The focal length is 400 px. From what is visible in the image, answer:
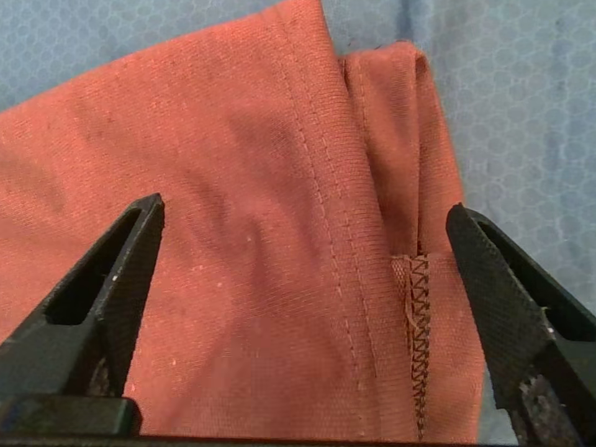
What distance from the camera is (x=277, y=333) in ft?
0.44

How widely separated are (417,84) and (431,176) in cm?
3.3

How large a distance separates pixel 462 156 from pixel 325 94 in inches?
2.36

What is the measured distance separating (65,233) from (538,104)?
0.614 ft

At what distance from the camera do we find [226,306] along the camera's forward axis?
0.473 feet

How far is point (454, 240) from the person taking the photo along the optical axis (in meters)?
0.11

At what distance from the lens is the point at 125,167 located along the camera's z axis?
0.486 ft

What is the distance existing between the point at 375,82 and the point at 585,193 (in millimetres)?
83

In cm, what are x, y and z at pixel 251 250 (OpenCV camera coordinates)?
(-1.7, 1.0, 14.1)

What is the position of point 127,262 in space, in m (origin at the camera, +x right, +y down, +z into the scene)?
(-0.038, 0.009, 0.085)

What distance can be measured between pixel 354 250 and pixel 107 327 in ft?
0.24

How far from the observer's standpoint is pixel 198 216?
0.14 m

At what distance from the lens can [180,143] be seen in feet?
0.48

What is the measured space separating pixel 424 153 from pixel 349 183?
0.127ft

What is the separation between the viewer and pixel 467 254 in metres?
0.10

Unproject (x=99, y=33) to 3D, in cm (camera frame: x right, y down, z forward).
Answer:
(-9.5, -9.1, 18.1)

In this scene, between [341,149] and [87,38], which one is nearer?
[341,149]

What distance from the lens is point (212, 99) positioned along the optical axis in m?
0.14

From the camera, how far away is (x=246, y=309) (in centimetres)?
14.1
